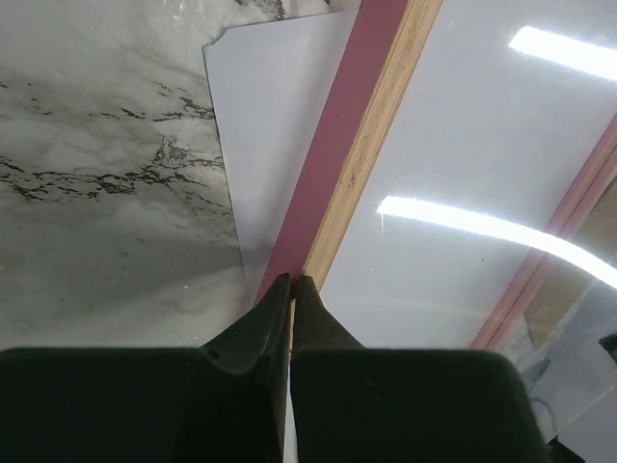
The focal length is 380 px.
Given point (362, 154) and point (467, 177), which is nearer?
point (362, 154)

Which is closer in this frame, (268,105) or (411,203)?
(268,105)

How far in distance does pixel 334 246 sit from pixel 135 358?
0.395ft

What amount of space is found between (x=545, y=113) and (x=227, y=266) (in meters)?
0.23

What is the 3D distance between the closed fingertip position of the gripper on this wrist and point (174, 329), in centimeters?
5.1

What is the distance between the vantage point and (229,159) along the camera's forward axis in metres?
0.13

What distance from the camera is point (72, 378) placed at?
0.105ft

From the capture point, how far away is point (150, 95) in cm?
10.3

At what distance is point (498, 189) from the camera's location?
0.844 feet

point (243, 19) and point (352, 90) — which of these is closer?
point (243, 19)

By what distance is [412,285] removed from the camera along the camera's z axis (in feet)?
0.82

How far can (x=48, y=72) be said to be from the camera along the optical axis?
0.290ft

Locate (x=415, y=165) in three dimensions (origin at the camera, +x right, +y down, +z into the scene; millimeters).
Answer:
(53, -36, 191)

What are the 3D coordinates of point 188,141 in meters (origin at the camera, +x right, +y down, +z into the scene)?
(-0.038, -0.029, 0.116)

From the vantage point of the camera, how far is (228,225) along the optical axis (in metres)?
0.14

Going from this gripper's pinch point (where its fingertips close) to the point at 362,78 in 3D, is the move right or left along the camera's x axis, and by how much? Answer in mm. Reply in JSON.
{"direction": "right", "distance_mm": 24}

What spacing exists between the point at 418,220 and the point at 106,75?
171 millimetres

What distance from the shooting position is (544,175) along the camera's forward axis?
11.24 inches

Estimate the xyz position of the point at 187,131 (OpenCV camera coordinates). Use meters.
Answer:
(-0.038, -0.032, 0.115)

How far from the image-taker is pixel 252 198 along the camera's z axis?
0.462ft

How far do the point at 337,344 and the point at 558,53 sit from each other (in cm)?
23.1

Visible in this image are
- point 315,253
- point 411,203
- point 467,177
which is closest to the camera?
point 315,253

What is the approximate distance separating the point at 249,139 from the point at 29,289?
81 millimetres

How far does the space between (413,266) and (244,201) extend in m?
0.14

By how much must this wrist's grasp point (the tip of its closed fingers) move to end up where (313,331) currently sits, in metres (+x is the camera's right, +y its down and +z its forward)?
(0.007, 0.004, -0.060)

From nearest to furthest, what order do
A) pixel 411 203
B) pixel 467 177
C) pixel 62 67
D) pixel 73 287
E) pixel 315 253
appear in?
1. pixel 62 67
2. pixel 73 287
3. pixel 315 253
4. pixel 411 203
5. pixel 467 177

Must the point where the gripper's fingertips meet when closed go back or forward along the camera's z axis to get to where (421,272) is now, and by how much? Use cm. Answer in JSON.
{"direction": "forward", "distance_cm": 10.1}
